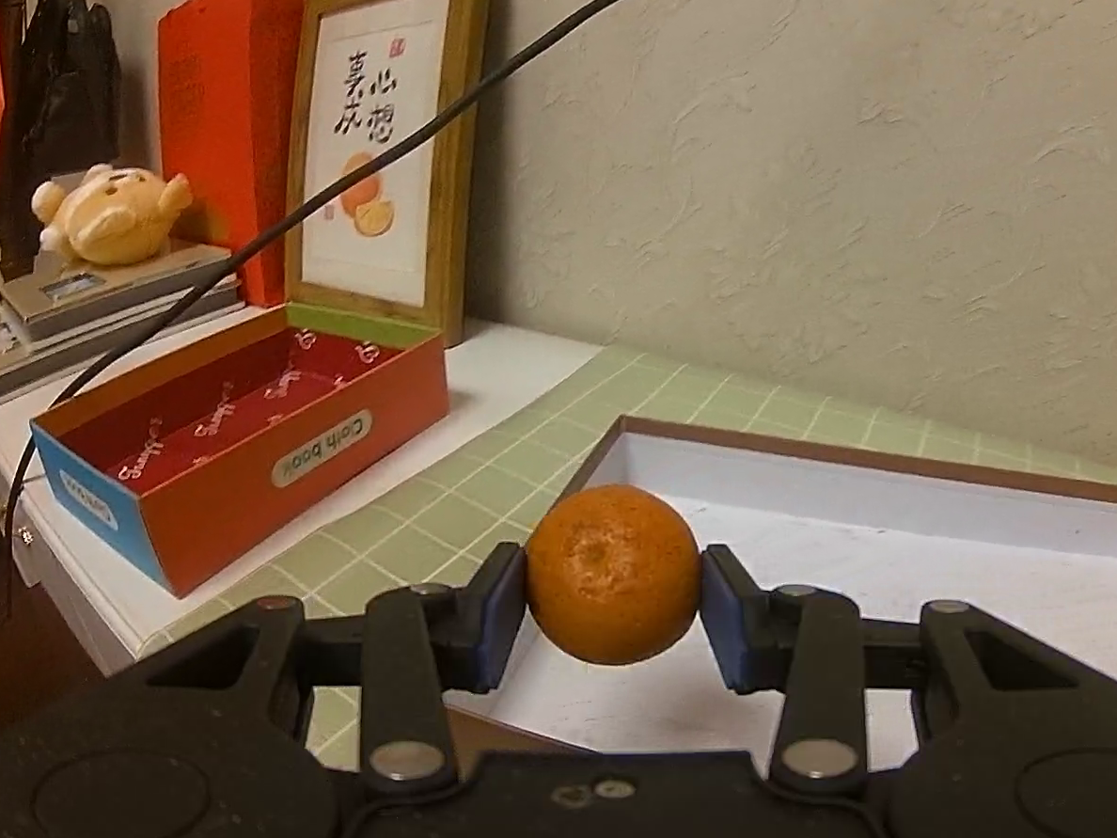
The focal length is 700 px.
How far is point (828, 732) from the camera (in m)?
0.065
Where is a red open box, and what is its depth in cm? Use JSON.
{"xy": [256, 451], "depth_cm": 32.9}
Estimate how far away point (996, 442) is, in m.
0.441
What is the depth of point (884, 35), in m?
0.422
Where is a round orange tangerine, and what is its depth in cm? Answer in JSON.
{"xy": [612, 574], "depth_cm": 13.7}
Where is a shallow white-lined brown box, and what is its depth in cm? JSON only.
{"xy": [1103, 602], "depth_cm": 29.0}
